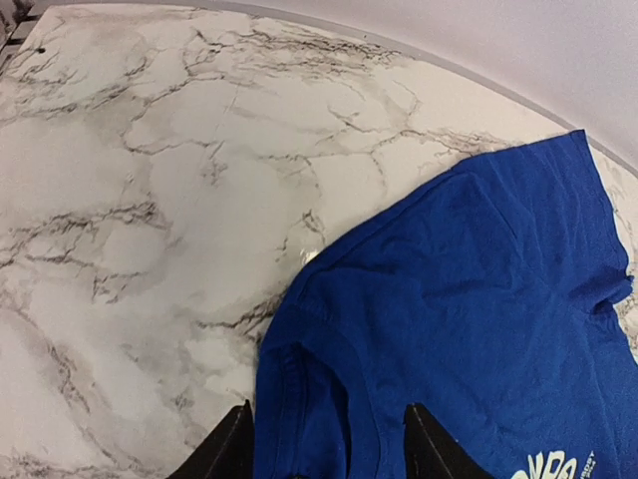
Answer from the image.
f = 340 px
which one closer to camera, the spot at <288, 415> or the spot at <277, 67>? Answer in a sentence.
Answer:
The spot at <288, 415> is closest.
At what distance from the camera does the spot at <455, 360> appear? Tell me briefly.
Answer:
Somewhere near 181 millimetres.
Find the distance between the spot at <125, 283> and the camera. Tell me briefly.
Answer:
About 152 millimetres.
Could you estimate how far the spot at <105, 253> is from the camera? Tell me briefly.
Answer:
Estimated at 152 millimetres.
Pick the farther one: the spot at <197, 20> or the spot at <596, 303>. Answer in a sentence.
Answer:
The spot at <596, 303> is further.
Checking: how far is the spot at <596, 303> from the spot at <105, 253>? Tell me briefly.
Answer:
Just about 362 millimetres.
